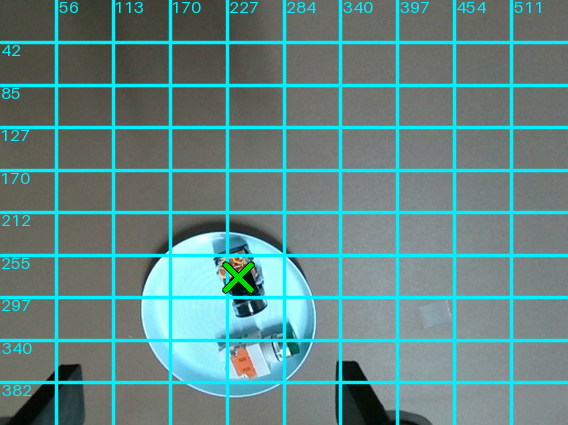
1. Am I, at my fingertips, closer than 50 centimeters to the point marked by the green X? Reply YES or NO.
YES
